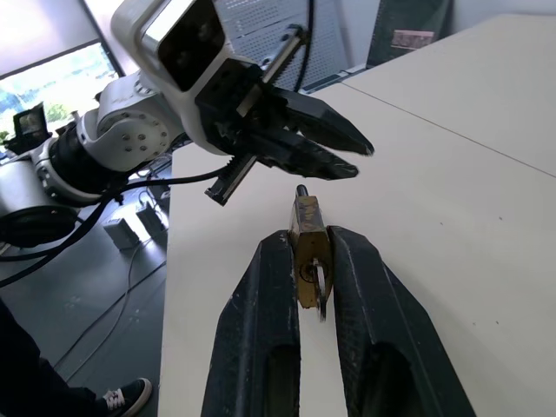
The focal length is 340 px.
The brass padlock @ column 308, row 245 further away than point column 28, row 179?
No.

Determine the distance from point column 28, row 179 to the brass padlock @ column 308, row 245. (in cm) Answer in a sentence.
From point column 28, row 179 to the brass padlock @ column 308, row 245 it is 28.5 centimetres.

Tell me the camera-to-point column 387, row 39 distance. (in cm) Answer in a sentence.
From the viewpoint of this photo, point column 387, row 39 is 112.6 centimetres away.

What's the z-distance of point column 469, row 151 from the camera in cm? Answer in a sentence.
Seen from the camera, point column 469, row 151 lies at a depth of 38.8 centimetres.

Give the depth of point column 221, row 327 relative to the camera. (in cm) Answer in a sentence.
Point column 221, row 327 lies at roughly 6.5 centimetres from the camera.

